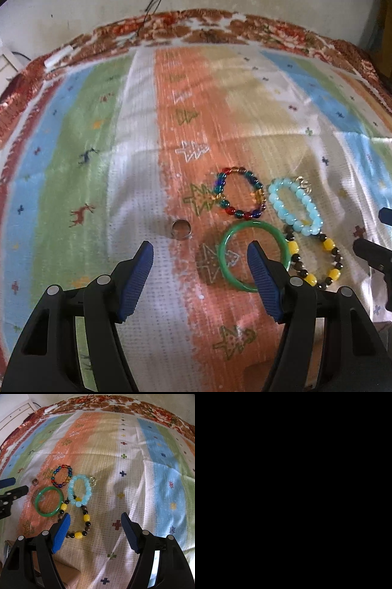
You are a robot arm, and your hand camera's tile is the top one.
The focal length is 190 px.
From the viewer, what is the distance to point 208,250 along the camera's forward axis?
0.17 meters

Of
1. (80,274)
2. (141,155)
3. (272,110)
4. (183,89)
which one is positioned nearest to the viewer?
(80,274)

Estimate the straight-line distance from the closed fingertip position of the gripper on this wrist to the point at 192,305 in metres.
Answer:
0.06

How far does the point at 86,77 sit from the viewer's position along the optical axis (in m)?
0.35

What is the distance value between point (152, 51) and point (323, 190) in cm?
53.5

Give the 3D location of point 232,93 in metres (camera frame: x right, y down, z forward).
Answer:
(0.064, -0.183, 0.289)

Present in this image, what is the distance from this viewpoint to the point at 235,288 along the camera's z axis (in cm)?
15.3

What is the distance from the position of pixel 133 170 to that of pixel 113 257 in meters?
0.10

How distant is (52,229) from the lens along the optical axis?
0.17 m

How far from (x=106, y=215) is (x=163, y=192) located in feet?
0.22

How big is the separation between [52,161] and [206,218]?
9.73 inches

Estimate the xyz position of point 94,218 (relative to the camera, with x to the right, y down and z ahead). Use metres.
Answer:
(-0.111, 0.023, 0.181)

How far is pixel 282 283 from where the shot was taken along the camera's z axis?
70 mm

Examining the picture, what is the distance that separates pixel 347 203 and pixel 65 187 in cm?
37.4

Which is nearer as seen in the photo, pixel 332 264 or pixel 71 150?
pixel 332 264

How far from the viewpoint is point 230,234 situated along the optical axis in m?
0.18

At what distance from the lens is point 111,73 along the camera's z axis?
1.127ft

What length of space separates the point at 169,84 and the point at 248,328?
0.39 meters

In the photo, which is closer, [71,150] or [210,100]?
[71,150]

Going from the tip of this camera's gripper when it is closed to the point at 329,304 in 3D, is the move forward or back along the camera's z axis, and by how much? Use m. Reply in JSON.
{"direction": "back", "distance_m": 0.077}

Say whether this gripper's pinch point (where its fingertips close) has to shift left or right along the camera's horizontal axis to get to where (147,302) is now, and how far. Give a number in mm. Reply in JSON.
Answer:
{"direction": "left", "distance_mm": 46}

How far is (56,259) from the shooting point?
0.16 metres

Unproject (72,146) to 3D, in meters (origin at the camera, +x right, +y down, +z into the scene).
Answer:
(-0.192, -0.077, 0.232)

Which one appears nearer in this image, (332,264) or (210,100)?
(332,264)

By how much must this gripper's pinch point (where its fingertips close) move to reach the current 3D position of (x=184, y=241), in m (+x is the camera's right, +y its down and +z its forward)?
(-0.013, 0.006, 0.044)

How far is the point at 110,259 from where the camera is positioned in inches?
6.31

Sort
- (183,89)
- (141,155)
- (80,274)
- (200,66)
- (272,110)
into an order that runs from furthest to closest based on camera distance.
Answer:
(200,66) → (183,89) → (272,110) → (141,155) → (80,274)
